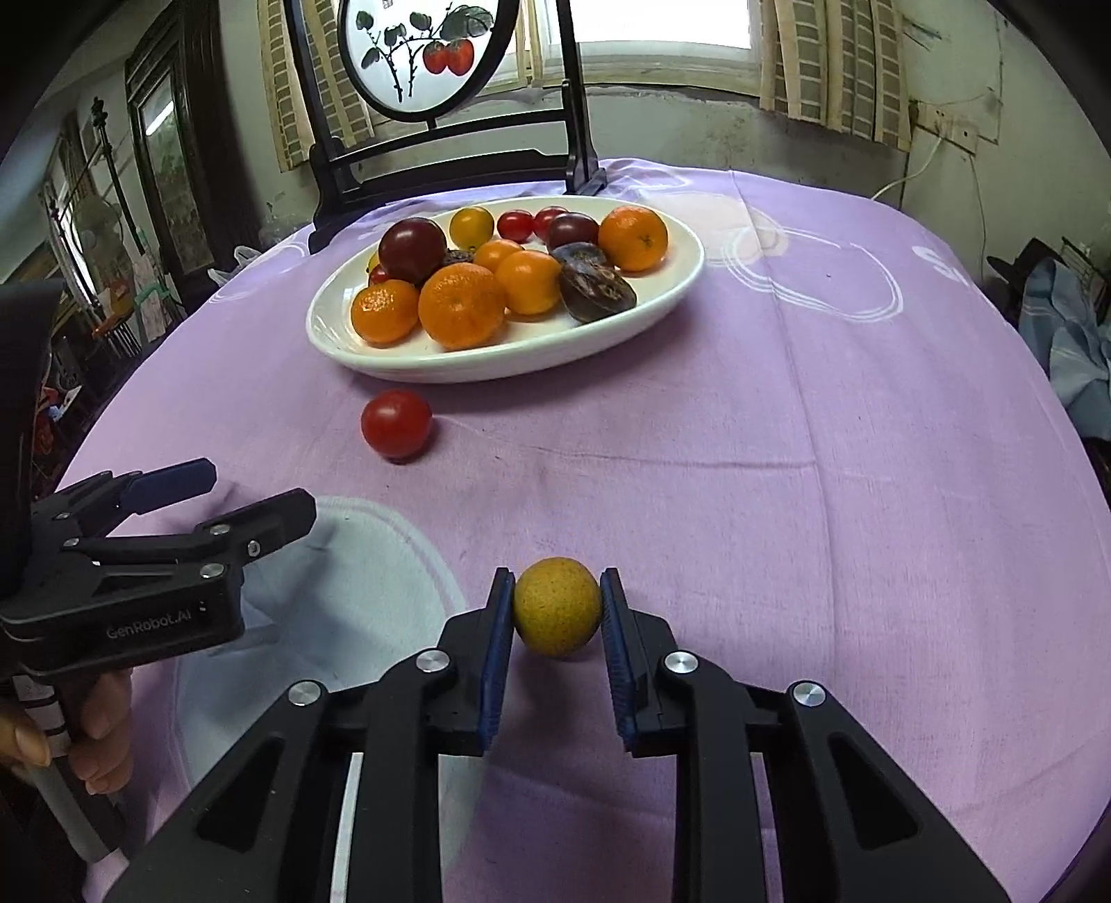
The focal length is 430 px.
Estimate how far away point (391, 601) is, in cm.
14.1
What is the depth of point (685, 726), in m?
0.064
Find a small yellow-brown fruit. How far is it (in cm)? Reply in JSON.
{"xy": [556, 606], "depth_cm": 10.5}
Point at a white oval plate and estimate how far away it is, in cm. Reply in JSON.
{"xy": [646, 306], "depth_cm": 17.5}
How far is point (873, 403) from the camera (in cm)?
17.1
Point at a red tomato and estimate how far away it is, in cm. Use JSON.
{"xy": [396, 424], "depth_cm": 16.6}
